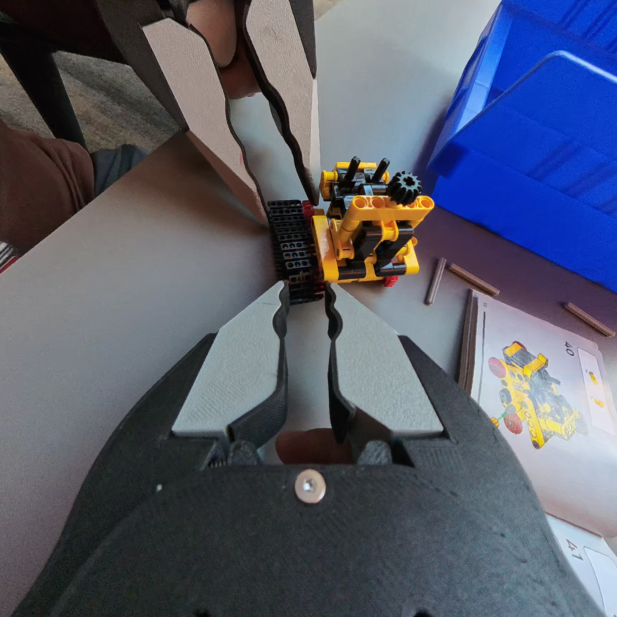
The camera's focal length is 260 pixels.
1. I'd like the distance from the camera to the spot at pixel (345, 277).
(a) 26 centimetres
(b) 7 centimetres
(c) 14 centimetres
(c)
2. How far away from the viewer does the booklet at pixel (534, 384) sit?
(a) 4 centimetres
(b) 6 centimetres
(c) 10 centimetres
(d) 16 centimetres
(d)
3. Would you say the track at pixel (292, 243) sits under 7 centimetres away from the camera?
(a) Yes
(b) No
(b)
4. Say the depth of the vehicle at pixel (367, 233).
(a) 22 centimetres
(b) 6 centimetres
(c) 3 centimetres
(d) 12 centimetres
(d)
